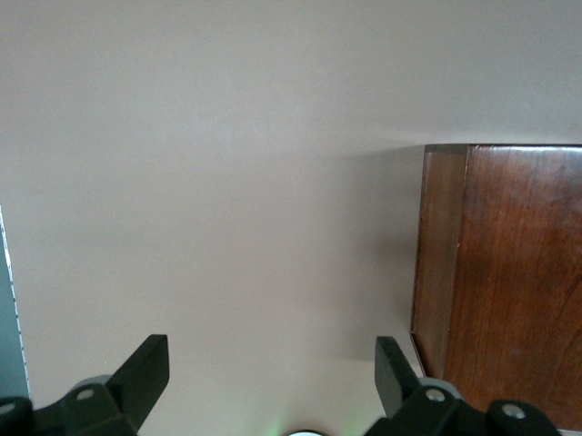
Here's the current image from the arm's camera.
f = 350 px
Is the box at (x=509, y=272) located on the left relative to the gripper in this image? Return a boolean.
false
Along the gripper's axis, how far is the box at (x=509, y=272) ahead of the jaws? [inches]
Something like 9.1 inches.
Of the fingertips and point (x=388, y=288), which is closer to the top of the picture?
Point (x=388, y=288) is nearer the top of the picture than the fingertips.
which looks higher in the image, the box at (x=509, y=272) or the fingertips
The box at (x=509, y=272) is higher in the image.
